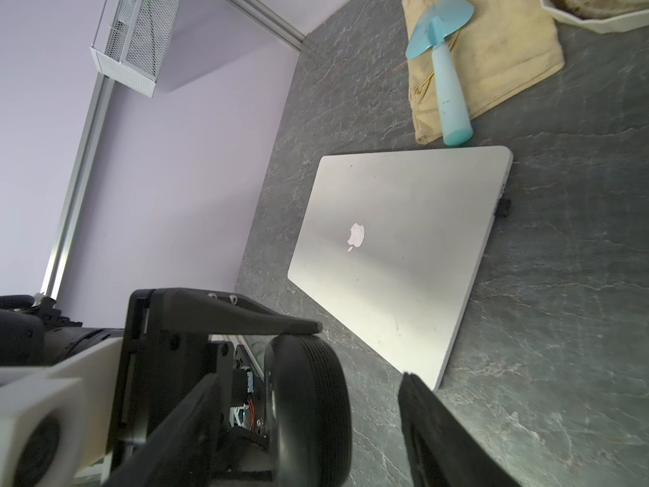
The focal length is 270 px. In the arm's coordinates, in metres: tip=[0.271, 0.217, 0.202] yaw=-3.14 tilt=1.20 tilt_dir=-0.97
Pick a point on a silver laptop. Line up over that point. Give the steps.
Silver laptop: at (399, 218)
Where the gripper would land: (529, 381)
Error right in the image: about -0.079 m
Error up in the image: about 0.151 m
Image right, in the arm's axes = (cos(yaw), sin(yaw)) = (cos(-3.14), sin(-3.14)) = (-1.000, -0.002)
Image up, in the arm's axes = (-sin(yaw), cos(yaw)) = (0.002, -1.000)
Move = error right * image right + error up * image up = -0.079 * (-1.000, -0.002) + 0.151 * (0.002, -1.000) = (0.079, -0.151) m
Target = tip + move = (0.271, 0.217) + (0.079, -0.151) = (0.350, 0.066) m
Length of the move = sqrt(0.079^2 + (-0.151)^2) = 0.170 m
Already lined up (within 0.02 m)? 0.170 >= 0.02, so no
